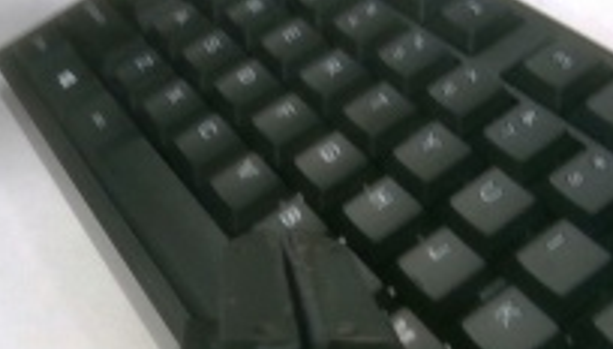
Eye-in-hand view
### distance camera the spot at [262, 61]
approximately 19.3 cm

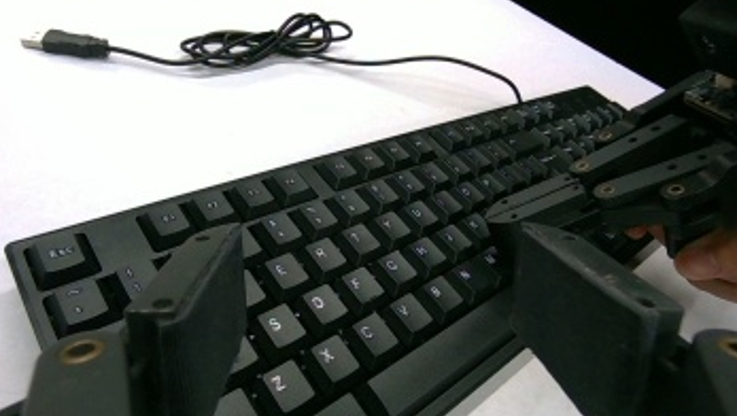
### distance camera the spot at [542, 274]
approximately 9.0 cm

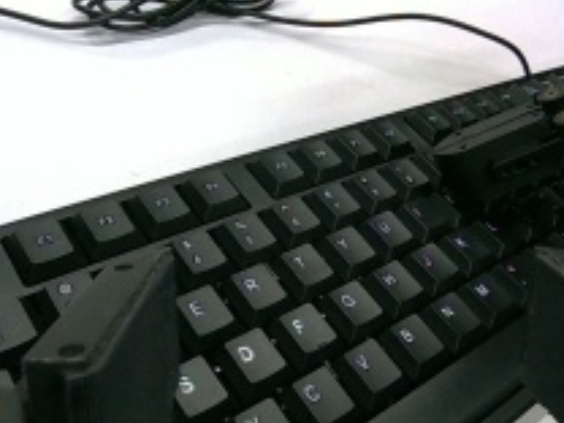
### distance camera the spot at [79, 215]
approximately 18.0 cm

